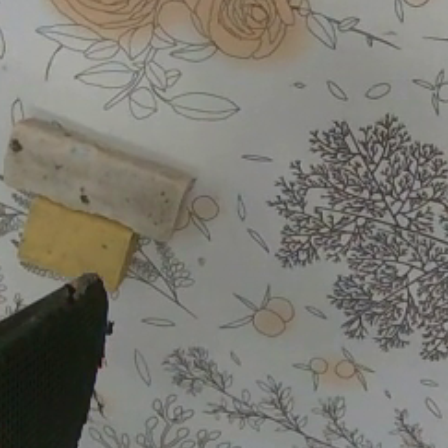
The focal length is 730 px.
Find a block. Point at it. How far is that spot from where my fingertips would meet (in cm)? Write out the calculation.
Where the fingertips would meet: pixel (298, 289), depth ≈ 14.9 cm
Block: pixel (59, 165), depth ≈ 21.5 cm
Ahead = object depth - fingertip depth = 21.5 - 14.9 = 6.6 cm
Right of the fingertips ≈ -7.1 cm
Down from the fingertips ≈ -2.8 cm
Distance = sqrt(ahead^2 + right^2 + down^2) = sqrt(6.6^2 + (-7.1)^2 + (-2.8)^2) = 10.1 cm
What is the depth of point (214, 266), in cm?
23.4
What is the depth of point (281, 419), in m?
0.25
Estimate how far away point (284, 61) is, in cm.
21.4
